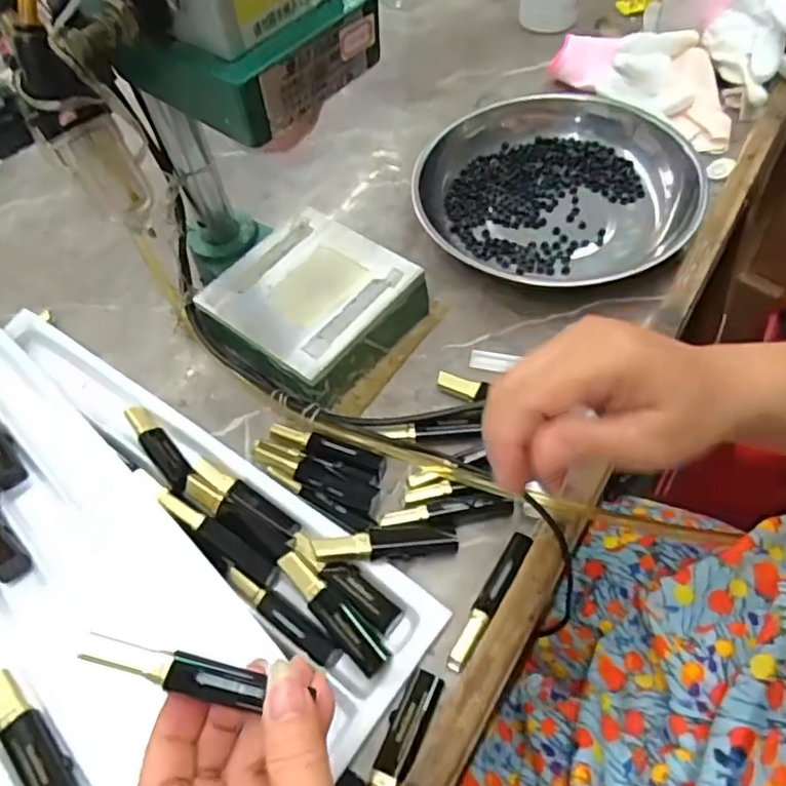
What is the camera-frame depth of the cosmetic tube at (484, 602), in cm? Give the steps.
Edge pixels: (526, 535), (448, 669)
Real size parallel to the image plane ≈ 8.9 cm
Size in the image = √((526 − 448)² + (669 − 535)²) = 155 px
Focal length ≈ 660 px
Distance = focal length × real size / size in the image = 660 × 8.9 / 155 = 37.9 cm
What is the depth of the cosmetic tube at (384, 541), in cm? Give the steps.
Edge pixels: (312, 549), (456, 536)
Real size parallel to the image plane ≈ 8.8 cm
Size in the image = √((456 − 312)² + (549 − 536)²) = 145 px
Distance = focal length × real size / size in the image = 660 × 8.8 / 145 = 40.1 cm
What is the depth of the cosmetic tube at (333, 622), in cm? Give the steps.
Edge pixels: (285, 554), (382, 667)
Real size parallel to the image plane ≈ 8.5 cm
Size in the image = √((382 − 285)² + (667 − 554)²) = 149 px
Distance = focal length × real size / size in the image = 660 × 8.5 / 149 = 37.7 cm
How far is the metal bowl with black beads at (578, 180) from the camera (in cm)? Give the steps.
Edge pixels: (411, 191), (708, 191)
Real size parallel to the image plane ≈ 24.3 cm
Size in the image = 708 − 411 = 297 px
Distance = focal length × real size / size in the image = 660 × 24.3 / 297 = 54.0 cm
